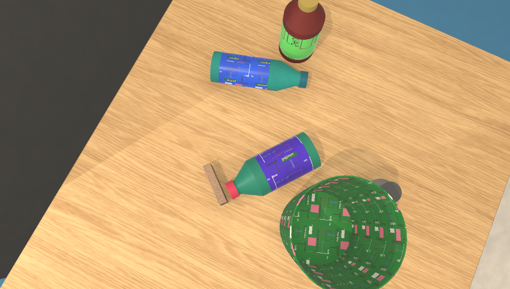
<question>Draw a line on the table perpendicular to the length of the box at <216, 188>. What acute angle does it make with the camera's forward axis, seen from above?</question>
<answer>65 degrees</answer>
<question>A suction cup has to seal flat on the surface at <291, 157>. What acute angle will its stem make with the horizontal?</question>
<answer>89 degrees</answer>
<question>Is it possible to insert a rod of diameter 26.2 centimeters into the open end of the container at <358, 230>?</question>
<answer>no</answer>
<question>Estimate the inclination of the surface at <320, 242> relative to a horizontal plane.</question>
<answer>0 degrees</answer>
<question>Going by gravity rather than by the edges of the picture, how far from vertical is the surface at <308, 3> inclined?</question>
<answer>89 degrees</answer>
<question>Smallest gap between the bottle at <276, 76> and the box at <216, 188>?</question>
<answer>14.7 centimeters</answer>
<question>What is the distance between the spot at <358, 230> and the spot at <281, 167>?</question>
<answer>16.3 centimeters</answer>
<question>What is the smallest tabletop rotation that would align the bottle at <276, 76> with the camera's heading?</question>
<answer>84 degrees</answer>
